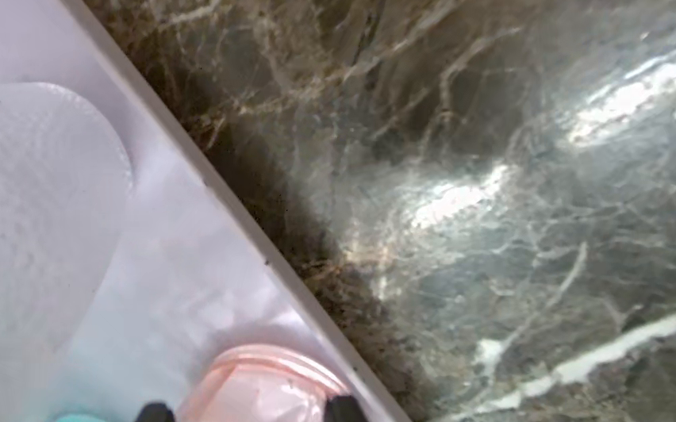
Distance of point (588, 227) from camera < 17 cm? Yes.
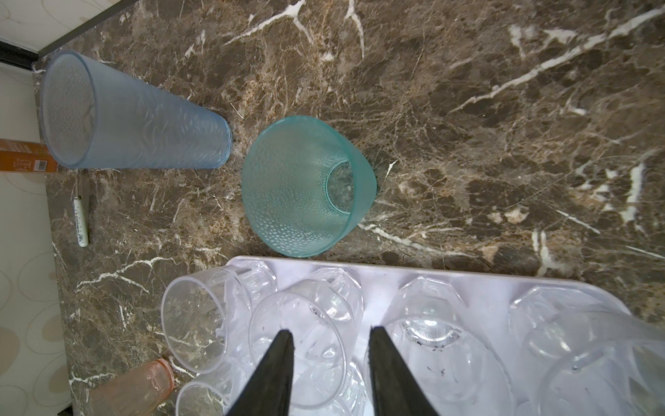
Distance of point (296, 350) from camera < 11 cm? No.
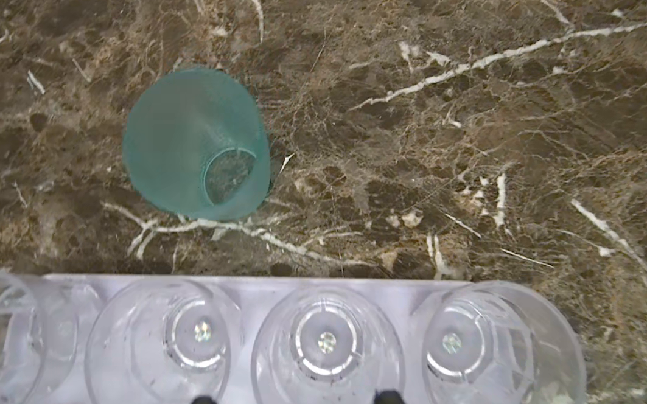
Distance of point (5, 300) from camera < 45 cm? Yes.
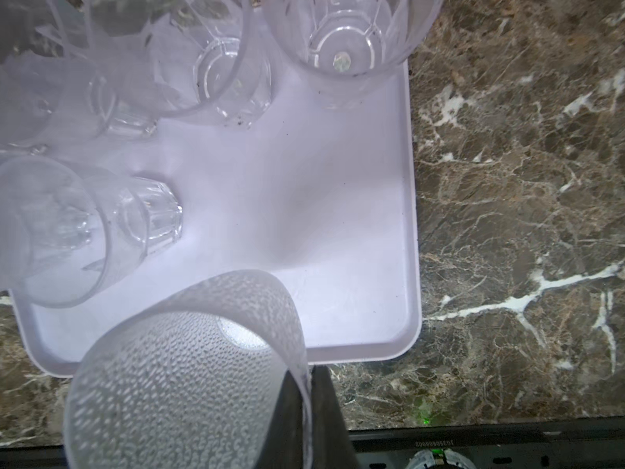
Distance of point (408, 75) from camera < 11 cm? No.
